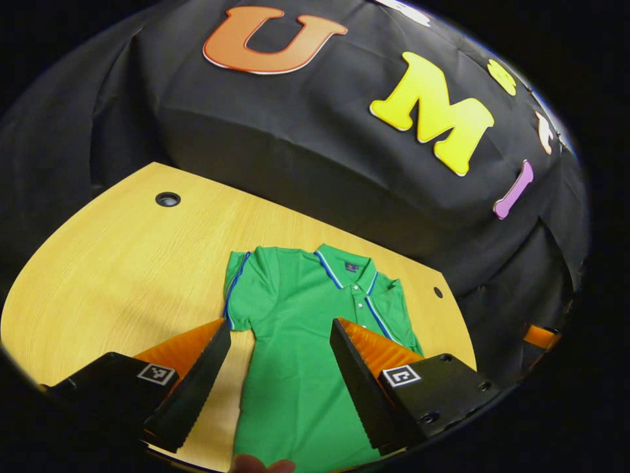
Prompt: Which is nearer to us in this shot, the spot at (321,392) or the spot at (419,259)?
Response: spot at (321,392)

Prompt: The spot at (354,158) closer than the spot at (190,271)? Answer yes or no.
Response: no

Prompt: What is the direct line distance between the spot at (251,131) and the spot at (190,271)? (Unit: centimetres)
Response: 34.1

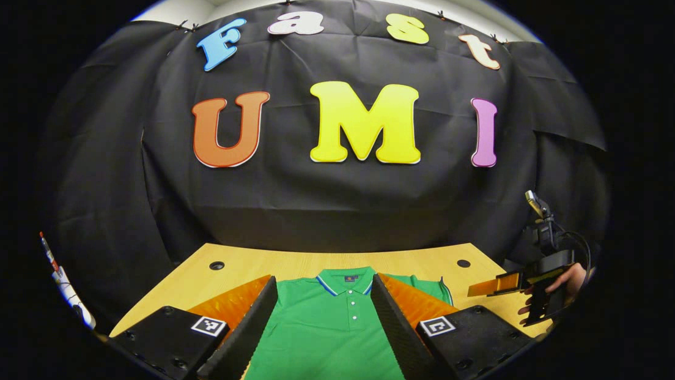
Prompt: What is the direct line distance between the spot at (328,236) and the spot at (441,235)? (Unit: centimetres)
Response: 41.9

